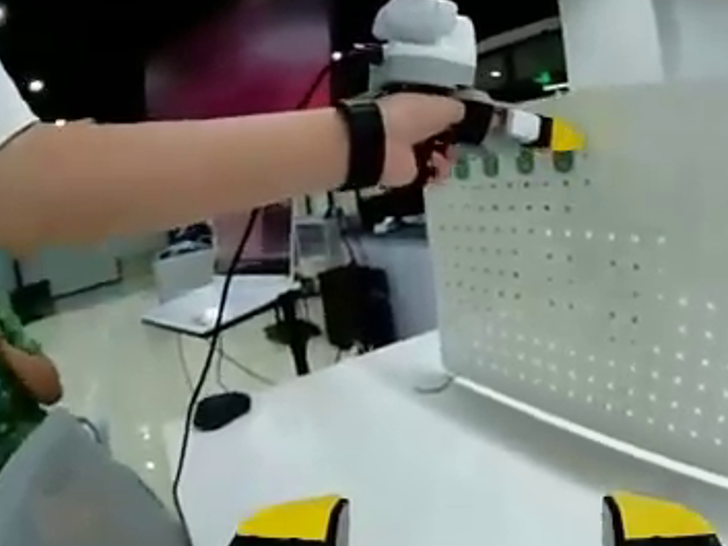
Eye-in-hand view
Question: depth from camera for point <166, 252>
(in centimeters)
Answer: Depth: 420.2 centimeters.

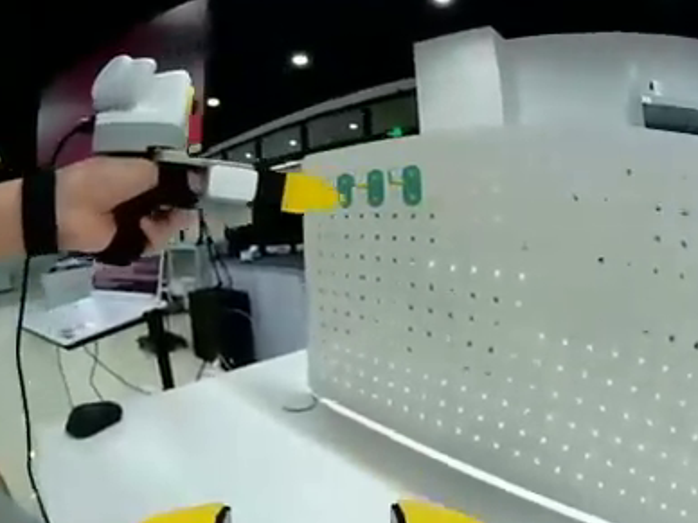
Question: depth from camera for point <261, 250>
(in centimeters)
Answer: Depth: 306.9 centimeters.

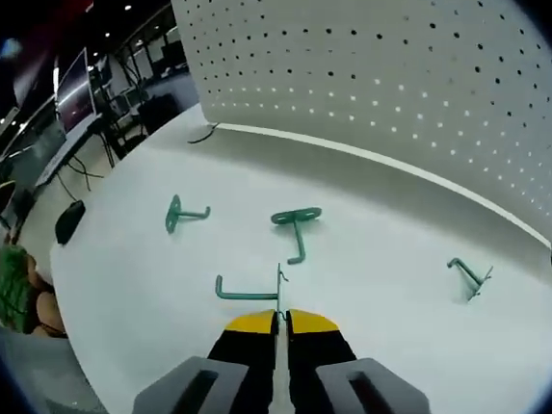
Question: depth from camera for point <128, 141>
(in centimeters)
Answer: Depth: 245.0 centimeters.

